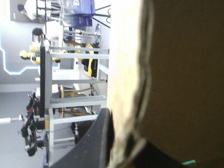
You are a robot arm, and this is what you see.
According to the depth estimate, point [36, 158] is 3.2 m from the camera.
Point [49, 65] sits 2.1 m from the camera.
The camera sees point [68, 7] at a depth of 2.3 m.
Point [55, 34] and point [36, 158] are 2.8 m apart.
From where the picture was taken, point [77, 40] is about 5.7 m away.
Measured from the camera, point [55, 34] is 4.3 m away.
